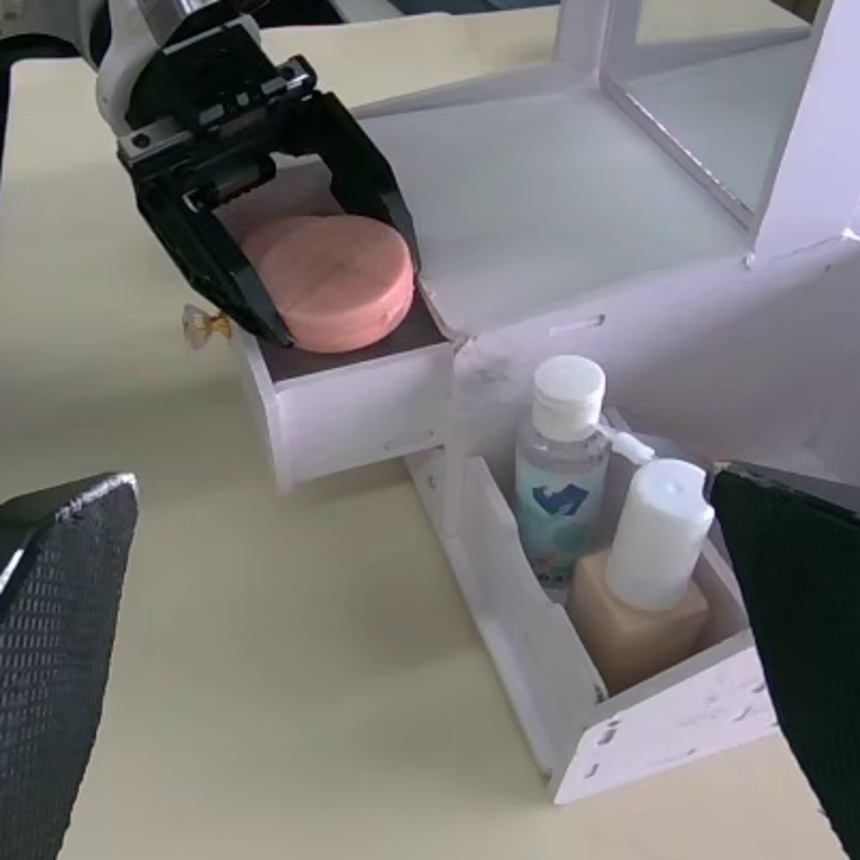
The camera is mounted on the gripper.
the white cap at (666, 523) span across: 0.024 m
depth at the white cap at (666, 523): 0.234 m
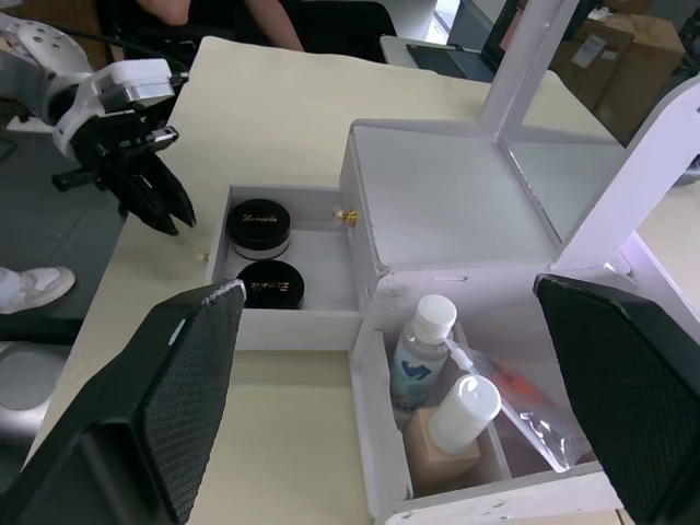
depth at the compact at (258, 223): 0.362 m
